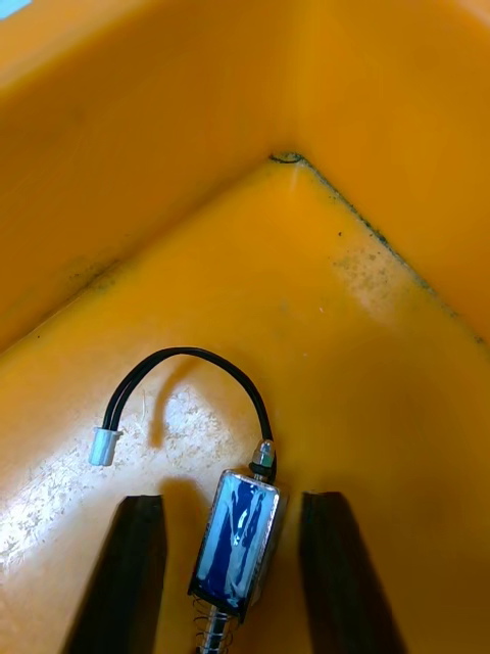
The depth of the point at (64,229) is 10.5 cm.
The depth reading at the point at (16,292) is 11.1 cm.
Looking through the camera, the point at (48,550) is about 11.1 cm away.
